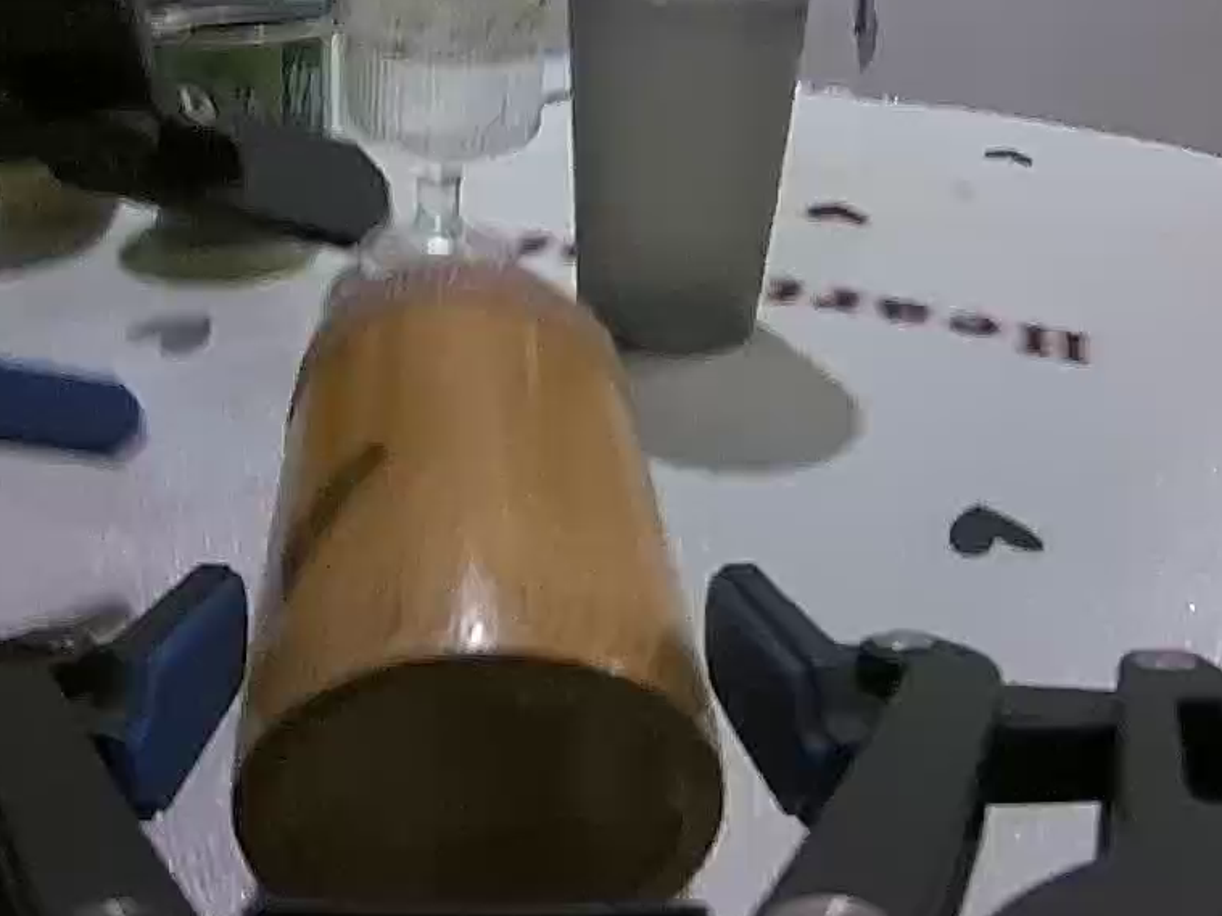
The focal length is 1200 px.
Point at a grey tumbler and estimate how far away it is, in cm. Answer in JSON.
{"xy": [688, 61], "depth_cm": 33.5}
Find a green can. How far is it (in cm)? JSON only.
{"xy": [260, 61], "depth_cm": 42.5}
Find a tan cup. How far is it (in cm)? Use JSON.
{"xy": [474, 688], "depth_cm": 10.3}
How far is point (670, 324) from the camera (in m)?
0.371
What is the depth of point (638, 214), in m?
0.361
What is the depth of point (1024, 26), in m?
1.183
